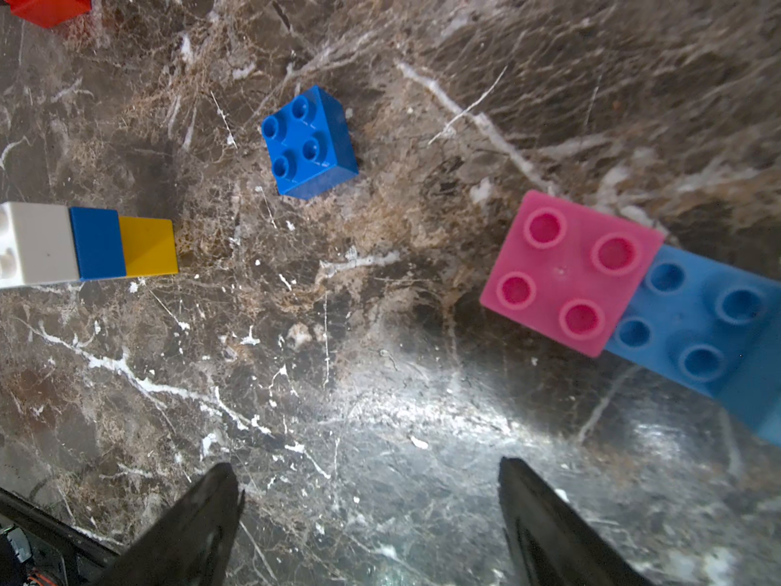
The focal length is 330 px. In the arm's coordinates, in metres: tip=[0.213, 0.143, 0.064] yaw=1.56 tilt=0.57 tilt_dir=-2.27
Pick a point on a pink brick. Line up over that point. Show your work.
Pink brick: at (571, 272)
Spot straight below the gripper: (427, 400)
Error right in the image ≈ 0.047 m
Error up in the image ≈ 0.056 m
Image right, in the arm's axes = (cos(yaw), sin(yaw)) = (cos(1.56), sin(1.56)) = (0.011, 1.000)
Image up, in the arm's axes = (-sin(yaw), cos(yaw)) = (-1.000, 0.011)
Move = error right × image right + error up × image up = 0.047 × (0.011, 1.000) + 0.056 × (-1.000, 0.011) = (-0.055, 0.048) m
New position = tip + move = (0.213, 0.143) + (-0.055, 0.048) = (0.158, 0.191) m
Length of the move = √((-0.055)² + 0.048²) = 0.073 m
Already lined up (within 0.02 m)? 0.073 ≥ 0.02, so no
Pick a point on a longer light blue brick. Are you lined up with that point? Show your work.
Longer light blue brick: at (712, 330)
Spot straight below the gripper: (427, 400)
Error right in the image ≈ 0.083 m
Error up in the image ≈ 0.042 m
Image right, in the arm's axes = (cos(yaw), sin(yaw)) = (cos(1.56), sin(1.56)) = (0.011, 1.000)
Image up, in the arm's axes = (-sin(yaw), cos(yaw)) = (-1.000, 0.011)
Move = error right × image right + error up × image up = 0.083 × (0.011, 1.000) + 0.042 × (-1.000, 0.011) = (-0.041, 0.083) m
New position = tip + move = (0.213, 0.143) + (-0.041, 0.083) = (0.172, 0.226) m
Length of the move = √((-0.041)² + 0.083²) = 0.093 m
Lined up (within 0.02 m)? 0.093 ≥ 0.02, so no
